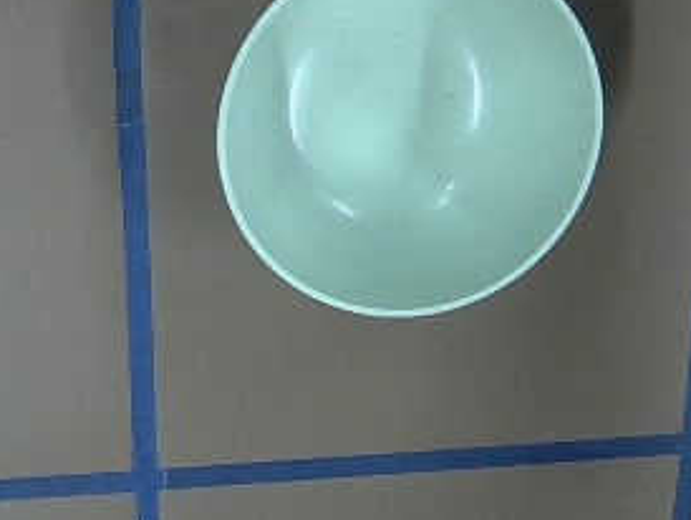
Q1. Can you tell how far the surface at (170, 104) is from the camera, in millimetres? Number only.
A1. 443

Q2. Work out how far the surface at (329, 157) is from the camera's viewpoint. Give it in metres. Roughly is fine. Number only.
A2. 0.46

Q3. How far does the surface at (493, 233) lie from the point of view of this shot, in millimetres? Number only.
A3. 447

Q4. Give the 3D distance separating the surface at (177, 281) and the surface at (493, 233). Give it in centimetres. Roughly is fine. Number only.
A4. 12

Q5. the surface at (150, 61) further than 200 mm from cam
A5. Yes.

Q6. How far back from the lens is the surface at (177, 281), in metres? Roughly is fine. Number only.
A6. 0.47

